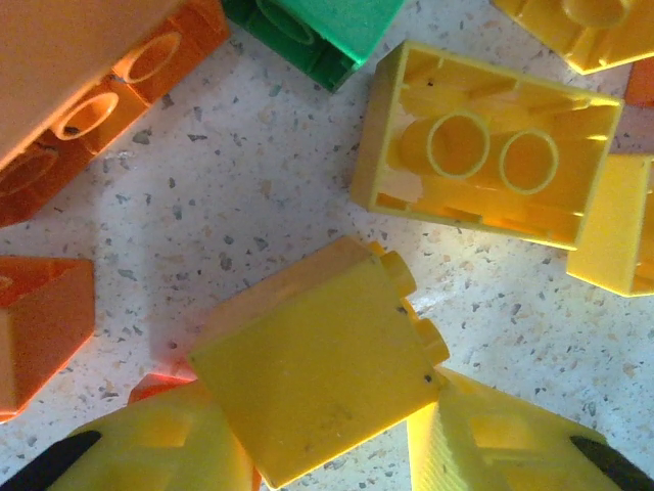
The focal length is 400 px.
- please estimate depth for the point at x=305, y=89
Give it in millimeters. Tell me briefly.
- 92 millimetres.
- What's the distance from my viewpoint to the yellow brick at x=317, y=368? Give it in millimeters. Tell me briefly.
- The camera is 74 millimetres from the yellow brick at x=317, y=368.
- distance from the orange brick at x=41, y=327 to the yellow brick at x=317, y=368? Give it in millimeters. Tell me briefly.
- Roughly 52 millimetres.
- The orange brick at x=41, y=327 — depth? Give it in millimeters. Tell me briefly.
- 73 millimetres.
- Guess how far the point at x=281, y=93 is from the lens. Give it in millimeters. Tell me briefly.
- It's 92 millimetres away.
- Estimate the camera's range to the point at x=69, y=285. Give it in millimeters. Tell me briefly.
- Its depth is about 84 millimetres.
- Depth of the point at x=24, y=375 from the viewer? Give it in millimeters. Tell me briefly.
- Looks like 69 millimetres.
